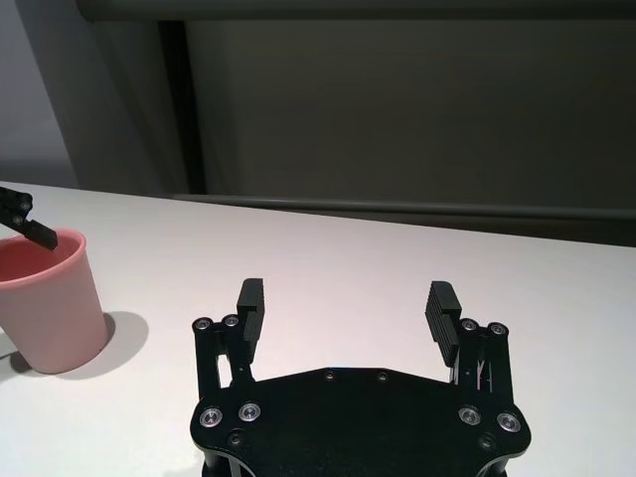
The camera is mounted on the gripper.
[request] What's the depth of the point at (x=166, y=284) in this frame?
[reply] around 35.5cm
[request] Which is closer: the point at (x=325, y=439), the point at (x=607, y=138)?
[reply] the point at (x=325, y=439)
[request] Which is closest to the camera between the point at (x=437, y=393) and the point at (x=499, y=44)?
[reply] the point at (x=437, y=393)
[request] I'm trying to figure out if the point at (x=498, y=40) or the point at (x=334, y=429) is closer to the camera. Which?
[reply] the point at (x=334, y=429)
